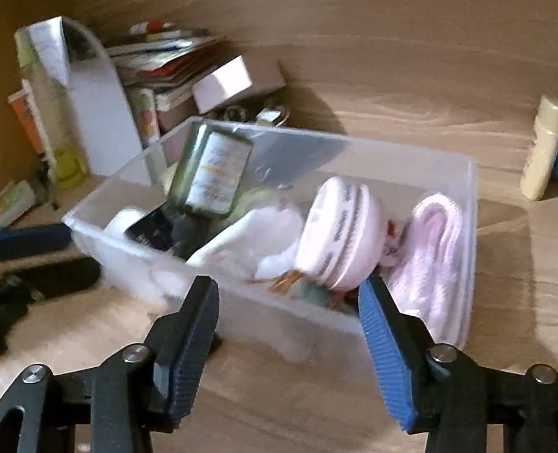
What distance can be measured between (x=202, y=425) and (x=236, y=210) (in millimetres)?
134

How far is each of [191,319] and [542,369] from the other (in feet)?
0.31

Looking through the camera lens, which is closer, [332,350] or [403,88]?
[332,350]

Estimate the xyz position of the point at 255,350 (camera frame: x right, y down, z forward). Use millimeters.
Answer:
(-15, 80, 220)

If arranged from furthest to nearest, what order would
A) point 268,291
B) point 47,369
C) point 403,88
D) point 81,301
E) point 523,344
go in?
point 403,88 > point 81,301 > point 523,344 > point 268,291 > point 47,369

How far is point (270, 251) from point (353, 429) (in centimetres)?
11.7

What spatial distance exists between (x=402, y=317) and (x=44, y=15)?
0.59m

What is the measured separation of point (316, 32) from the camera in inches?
12.90

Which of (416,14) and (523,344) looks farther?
(416,14)

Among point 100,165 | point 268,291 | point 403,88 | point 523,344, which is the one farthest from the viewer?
point 100,165

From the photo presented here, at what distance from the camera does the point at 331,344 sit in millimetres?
165

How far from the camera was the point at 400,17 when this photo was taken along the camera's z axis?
0.28 m

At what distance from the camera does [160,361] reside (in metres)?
0.07

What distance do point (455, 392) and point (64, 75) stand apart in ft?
1.18

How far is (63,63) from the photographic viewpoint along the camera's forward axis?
0.26m

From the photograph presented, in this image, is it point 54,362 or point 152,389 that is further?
point 54,362

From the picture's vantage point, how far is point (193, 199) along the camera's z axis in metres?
0.20

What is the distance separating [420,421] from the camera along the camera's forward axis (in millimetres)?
63

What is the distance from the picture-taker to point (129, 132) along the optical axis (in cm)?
35.2

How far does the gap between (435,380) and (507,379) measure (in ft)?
0.07

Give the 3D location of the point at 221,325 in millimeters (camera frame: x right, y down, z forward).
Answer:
(-36, 63, 215)

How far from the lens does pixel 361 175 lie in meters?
0.28

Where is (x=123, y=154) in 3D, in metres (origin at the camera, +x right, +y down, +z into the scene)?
(-0.182, -0.081, 0.379)
